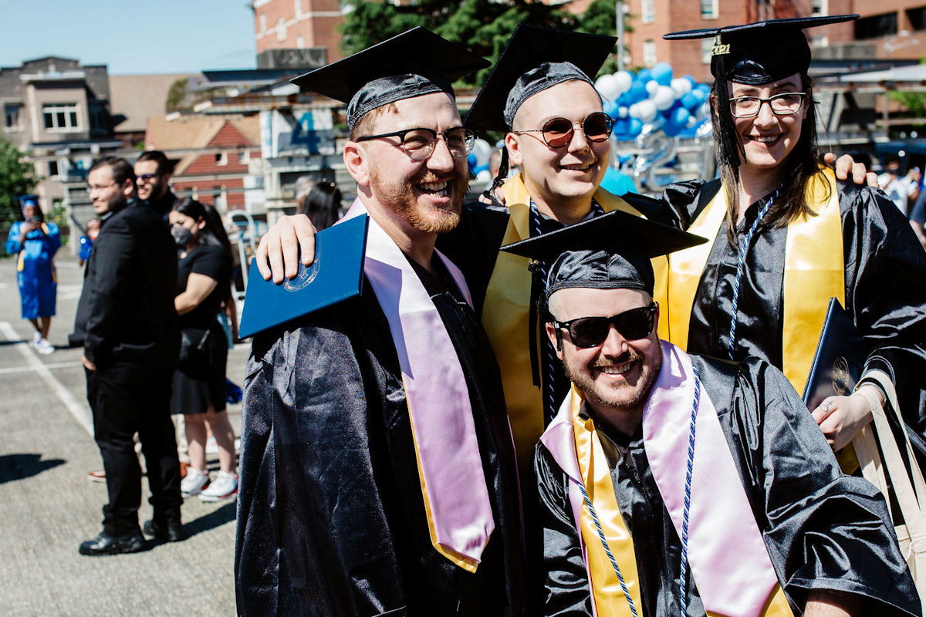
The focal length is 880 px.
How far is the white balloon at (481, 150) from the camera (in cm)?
1225.0
